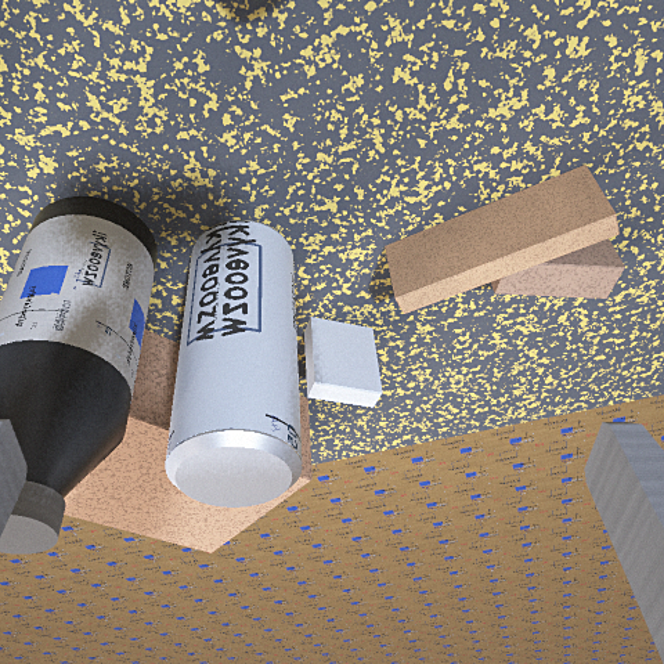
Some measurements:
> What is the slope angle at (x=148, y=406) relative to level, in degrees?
90 deg
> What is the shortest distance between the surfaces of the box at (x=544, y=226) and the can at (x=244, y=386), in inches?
1.9in
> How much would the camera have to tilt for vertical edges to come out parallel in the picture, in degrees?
43 deg
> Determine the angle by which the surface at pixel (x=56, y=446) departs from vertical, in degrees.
30 deg
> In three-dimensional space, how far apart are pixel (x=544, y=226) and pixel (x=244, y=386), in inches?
6.2in
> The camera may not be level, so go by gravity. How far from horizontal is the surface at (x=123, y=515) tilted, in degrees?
0 deg
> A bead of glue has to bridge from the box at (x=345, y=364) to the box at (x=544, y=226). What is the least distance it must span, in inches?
2.0in
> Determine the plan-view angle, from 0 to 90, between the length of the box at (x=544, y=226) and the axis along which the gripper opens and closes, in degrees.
27 deg
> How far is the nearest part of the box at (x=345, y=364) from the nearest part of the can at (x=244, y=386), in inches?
1.3in
